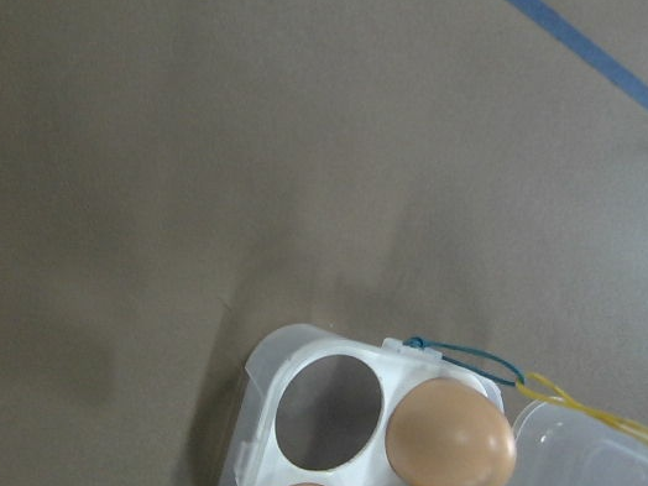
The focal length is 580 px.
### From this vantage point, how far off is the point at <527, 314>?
27.7 cm or so.

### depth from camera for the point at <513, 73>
Approximately 25.9 cm.

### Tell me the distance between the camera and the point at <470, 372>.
About 22.4 cm from the camera.

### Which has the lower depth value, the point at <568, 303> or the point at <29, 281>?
That's the point at <29, 281>.

